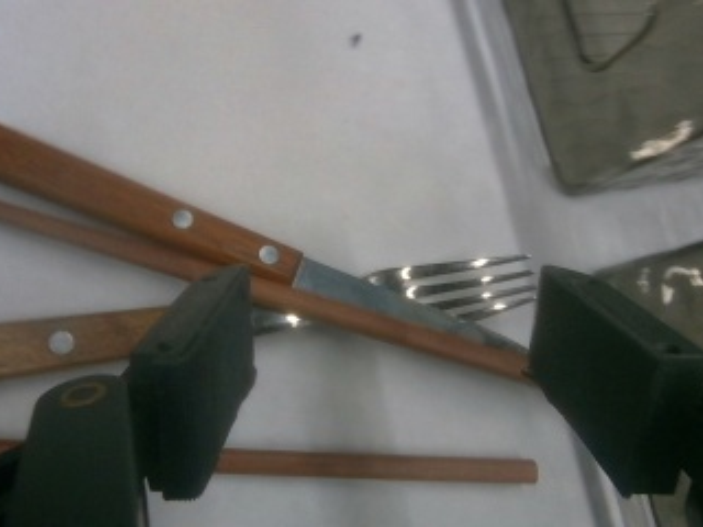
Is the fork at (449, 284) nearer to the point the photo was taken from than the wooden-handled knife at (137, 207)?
no
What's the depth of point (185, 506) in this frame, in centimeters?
13.4 cm.
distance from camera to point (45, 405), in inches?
Maybe 2.4 in.
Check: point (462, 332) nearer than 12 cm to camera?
no
